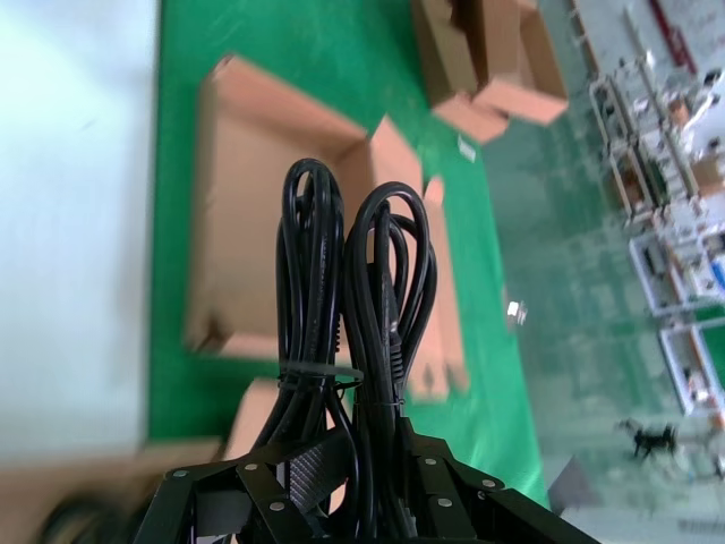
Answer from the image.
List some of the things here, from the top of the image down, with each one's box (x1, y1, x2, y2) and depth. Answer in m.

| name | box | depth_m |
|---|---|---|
| open cardboard box | [455, 0, 569, 125] | 0.653 |
| open cardboard box | [411, 0, 509, 143] | 0.679 |
| metal shelf rack | [589, 54, 698, 226] | 4.844 |
| open cardboard box | [186, 56, 449, 367] | 0.439 |

